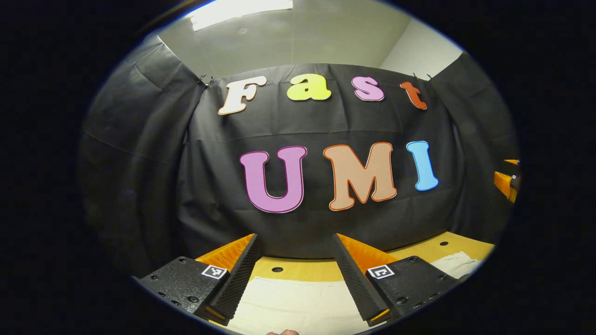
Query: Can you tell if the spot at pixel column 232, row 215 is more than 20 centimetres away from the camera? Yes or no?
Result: yes
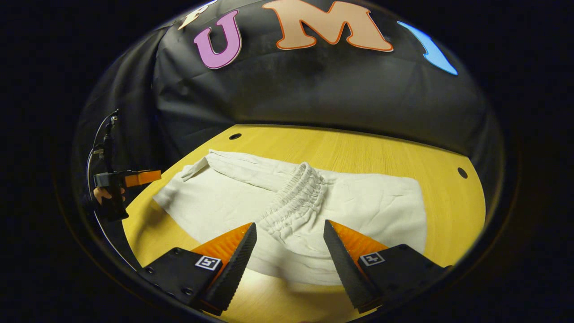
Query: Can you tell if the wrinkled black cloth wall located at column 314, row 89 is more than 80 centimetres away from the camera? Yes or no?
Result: no
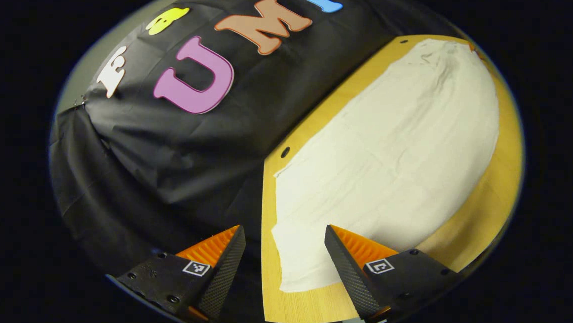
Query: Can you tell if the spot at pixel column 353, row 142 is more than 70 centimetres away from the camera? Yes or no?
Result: no
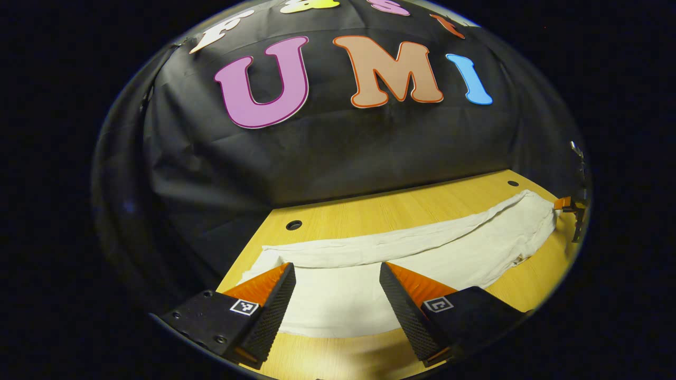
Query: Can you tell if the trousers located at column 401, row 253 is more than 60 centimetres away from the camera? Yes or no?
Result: no
